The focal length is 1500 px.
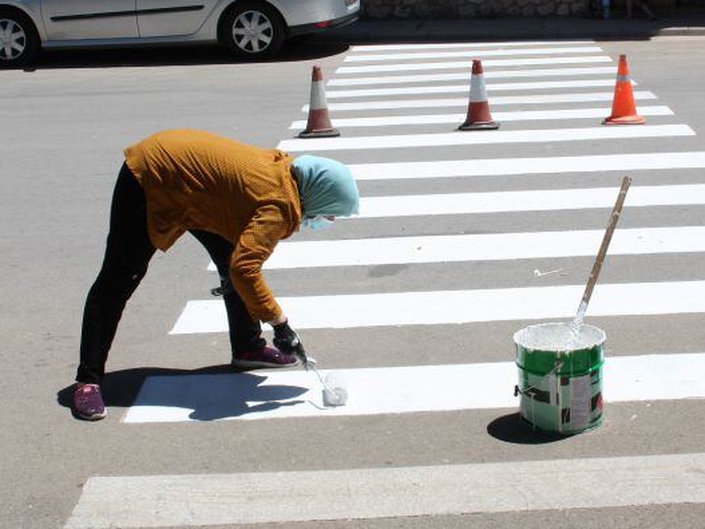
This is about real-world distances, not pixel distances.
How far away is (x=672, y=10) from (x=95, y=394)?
17.3 metres

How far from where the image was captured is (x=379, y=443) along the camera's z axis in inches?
245

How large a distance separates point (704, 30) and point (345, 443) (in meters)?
14.5

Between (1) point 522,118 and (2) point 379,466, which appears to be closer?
(2) point 379,466

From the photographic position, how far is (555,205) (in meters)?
10.00

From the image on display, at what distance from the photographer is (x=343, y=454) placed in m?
6.13

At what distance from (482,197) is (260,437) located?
4.35 meters

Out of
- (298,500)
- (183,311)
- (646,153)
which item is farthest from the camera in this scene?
(646,153)

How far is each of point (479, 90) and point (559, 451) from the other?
7.15m

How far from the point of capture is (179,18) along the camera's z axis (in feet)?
58.4

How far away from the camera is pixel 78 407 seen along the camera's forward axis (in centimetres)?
660

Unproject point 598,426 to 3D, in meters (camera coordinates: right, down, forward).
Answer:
(1.03, 0.68, 6.26)

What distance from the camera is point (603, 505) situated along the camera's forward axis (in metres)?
5.52

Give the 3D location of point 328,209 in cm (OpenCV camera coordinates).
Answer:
(-10, -23, 639)

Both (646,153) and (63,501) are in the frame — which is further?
(646,153)

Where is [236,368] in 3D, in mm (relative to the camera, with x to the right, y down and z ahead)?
(-548, 492, 7143)

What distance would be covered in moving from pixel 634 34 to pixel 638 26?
2.40 feet

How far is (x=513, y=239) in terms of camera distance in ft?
30.3

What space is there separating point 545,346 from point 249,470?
129 centimetres

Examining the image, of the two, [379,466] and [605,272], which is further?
[605,272]

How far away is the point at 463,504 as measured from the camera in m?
5.60

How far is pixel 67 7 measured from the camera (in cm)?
1804

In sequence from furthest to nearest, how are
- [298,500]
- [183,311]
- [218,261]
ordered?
1. [183,311]
2. [218,261]
3. [298,500]
